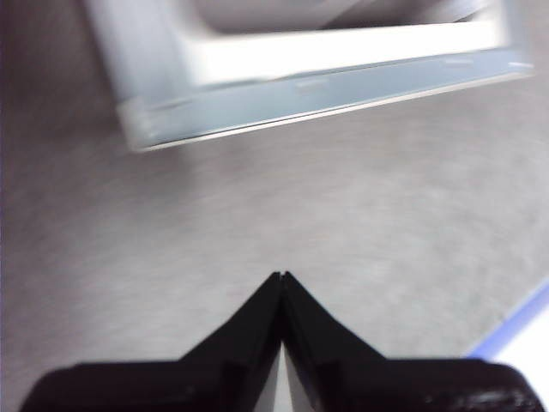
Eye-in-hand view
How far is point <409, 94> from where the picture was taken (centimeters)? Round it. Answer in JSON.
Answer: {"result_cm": 23}
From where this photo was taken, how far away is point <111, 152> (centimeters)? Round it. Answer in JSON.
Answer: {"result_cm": 18}
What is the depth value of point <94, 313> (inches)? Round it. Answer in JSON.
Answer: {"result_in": 7}
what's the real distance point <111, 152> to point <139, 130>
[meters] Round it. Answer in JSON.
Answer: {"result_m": 0.02}
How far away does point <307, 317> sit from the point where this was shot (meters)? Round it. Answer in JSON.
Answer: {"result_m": 0.10}
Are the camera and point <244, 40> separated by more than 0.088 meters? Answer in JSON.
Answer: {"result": true}
